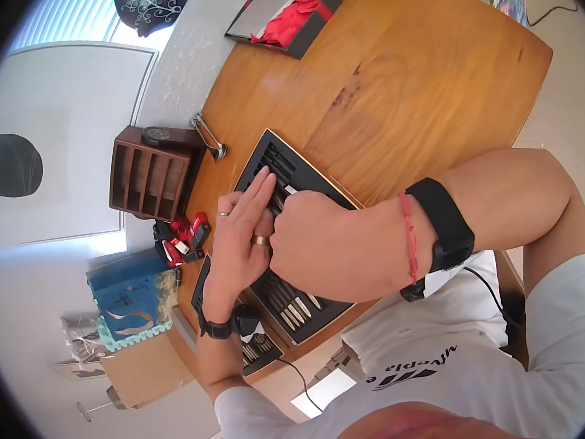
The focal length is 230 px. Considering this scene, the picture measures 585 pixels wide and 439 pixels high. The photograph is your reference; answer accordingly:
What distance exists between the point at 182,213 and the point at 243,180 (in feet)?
0.847

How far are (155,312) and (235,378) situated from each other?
0.439 metres

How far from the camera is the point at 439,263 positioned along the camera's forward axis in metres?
0.121

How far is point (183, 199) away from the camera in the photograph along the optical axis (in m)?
0.489

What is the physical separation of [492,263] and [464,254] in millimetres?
346

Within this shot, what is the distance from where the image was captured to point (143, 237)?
1.848 ft

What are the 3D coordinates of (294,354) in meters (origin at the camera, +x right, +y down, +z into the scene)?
(-0.001, 0.243, 0.352)

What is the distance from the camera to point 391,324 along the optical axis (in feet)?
1.290

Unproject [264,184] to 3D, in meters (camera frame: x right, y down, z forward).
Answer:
(-0.036, -0.045, 0.286)

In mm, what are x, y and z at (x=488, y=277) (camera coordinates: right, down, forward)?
(362, 110, 288)

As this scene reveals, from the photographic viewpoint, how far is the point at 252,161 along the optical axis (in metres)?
0.317

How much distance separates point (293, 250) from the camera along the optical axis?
0.182 metres

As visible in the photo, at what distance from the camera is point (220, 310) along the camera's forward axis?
28.6cm

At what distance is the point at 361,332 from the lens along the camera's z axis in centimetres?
45.6

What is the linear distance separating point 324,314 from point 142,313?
0.553 m

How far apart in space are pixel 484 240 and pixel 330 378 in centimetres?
66.3

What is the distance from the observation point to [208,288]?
0.979 ft
